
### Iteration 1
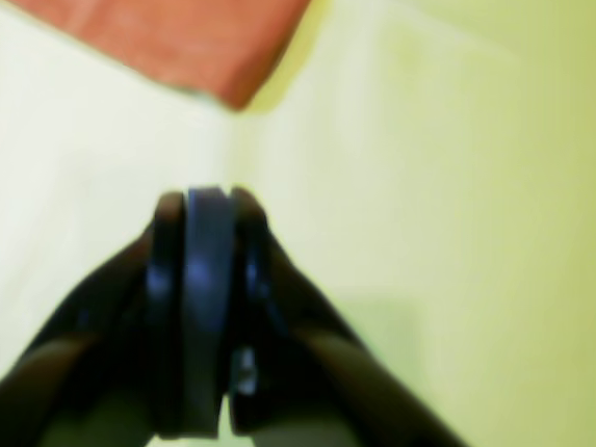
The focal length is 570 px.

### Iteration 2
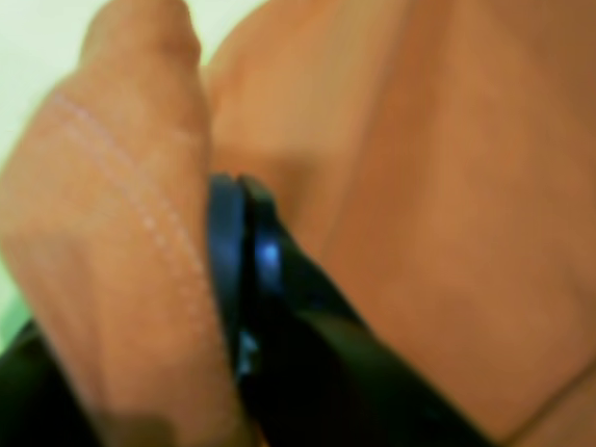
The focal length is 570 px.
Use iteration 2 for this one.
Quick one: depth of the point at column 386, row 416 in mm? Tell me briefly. Maybe 67mm.
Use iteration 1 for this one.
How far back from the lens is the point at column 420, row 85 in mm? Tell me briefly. Roughly 219mm.
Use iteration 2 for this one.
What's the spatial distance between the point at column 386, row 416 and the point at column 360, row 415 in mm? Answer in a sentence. It's about 4mm.
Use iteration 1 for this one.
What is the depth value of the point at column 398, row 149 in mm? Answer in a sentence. The point at column 398, row 149 sits about 216mm away.
